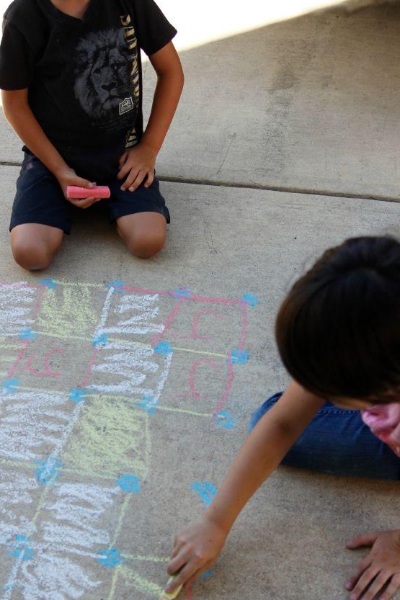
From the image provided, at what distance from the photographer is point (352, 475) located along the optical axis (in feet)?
5.71

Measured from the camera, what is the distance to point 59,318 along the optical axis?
6.97ft

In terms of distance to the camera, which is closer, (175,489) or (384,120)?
(175,489)

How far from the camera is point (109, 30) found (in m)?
2.20

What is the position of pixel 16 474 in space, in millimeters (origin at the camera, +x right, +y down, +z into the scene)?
(-414, 395, 1754)

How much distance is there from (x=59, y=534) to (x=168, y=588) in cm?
27

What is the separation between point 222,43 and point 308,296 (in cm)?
232

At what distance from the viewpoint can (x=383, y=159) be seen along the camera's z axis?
8.70ft

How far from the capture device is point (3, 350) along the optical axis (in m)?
2.04

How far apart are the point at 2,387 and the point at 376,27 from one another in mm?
2298

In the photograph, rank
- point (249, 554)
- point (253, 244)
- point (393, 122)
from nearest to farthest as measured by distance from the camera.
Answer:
1. point (249, 554)
2. point (253, 244)
3. point (393, 122)

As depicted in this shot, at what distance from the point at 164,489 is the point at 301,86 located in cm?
183

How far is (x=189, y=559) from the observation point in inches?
60.4

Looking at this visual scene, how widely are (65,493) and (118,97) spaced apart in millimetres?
1182

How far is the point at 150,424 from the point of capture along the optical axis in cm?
186

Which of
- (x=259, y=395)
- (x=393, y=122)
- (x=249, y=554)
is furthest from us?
(x=393, y=122)

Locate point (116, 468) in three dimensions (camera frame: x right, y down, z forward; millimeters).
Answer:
(-191, 384, 1768)

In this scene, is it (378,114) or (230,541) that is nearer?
(230,541)

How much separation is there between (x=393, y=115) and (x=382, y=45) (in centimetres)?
53

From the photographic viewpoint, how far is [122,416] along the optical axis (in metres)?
1.88

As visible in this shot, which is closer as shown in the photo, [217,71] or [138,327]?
[138,327]

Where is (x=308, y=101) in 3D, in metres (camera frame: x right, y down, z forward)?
(0.40, -0.74, 2.93)

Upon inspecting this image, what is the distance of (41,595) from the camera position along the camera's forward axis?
5.06 ft
